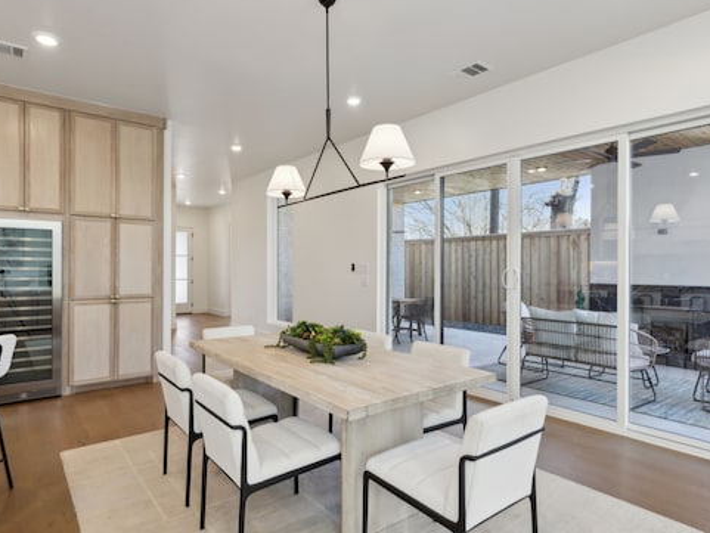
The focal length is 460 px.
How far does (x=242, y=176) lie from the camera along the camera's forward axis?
25.2ft

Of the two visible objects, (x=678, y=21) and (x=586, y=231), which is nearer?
(x=678, y=21)

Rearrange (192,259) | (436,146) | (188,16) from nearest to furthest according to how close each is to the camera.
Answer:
(188,16) → (436,146) → (192,259)

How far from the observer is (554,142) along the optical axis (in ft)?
12.1

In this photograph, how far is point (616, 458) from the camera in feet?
9.80

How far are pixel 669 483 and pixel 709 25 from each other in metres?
2.74

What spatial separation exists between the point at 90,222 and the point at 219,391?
133 inches

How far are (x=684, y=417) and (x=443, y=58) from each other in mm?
3083

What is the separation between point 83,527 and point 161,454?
2.73 feet

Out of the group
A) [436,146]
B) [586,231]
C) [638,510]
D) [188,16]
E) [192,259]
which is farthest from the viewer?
[192,259]

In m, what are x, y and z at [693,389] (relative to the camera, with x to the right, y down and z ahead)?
(2.34, 0.85, 3.21)

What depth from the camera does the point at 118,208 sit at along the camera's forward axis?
4.51 meters

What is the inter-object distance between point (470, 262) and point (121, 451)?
3.26 m

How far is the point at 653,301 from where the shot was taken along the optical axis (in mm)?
3284

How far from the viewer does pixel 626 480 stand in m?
2.68

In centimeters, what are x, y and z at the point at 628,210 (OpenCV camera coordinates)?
(197, -41, 336)

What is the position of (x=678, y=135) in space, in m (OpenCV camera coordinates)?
(2.19, -0.89, 3.15)

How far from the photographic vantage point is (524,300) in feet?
13.1

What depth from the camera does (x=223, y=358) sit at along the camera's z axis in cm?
263

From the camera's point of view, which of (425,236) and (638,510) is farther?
(425,236)

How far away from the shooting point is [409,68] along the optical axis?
143 inches

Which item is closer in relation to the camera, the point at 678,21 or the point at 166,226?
the point at 678,21

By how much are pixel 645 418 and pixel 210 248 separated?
10.2 m
